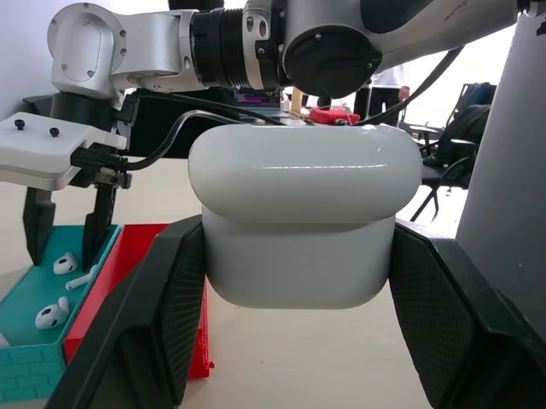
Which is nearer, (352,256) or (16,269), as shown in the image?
(352,256)

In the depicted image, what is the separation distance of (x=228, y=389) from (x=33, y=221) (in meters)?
0.23

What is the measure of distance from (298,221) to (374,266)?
0.98 inches

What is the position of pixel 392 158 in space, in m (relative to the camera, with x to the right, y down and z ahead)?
(0.026, -0.011, 0.074)

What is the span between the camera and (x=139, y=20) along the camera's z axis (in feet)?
0.80

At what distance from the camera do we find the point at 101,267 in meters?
0.27

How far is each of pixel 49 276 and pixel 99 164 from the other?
169mm

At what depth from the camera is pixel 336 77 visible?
25.2 centimetres

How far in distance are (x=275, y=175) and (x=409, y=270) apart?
4.0 cm

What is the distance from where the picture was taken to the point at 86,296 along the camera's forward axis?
0.24 m

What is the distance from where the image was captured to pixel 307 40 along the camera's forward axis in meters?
0.23

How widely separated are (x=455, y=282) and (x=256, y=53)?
233mm

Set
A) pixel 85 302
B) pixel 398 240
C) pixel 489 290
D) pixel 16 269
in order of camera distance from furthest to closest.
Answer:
1. pixel 16 269
2. pixel 85 302
3. pixel 398 240
4. pixel 489 290

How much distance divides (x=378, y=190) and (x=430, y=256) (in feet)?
0.06

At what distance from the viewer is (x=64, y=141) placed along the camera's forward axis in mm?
207

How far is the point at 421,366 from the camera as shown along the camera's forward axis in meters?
0.07

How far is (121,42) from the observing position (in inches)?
9.54

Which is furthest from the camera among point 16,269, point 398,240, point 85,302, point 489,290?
point 16,269

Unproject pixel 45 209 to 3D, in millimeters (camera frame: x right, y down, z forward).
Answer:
(-209, 2, 309)

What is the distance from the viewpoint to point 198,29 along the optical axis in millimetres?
248

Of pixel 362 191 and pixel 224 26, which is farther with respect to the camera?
pixel 224 26

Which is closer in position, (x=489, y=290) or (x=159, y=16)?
(x=489, y=290)

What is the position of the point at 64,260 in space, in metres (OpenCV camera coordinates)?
(-0.204, 0.052, 0.328)
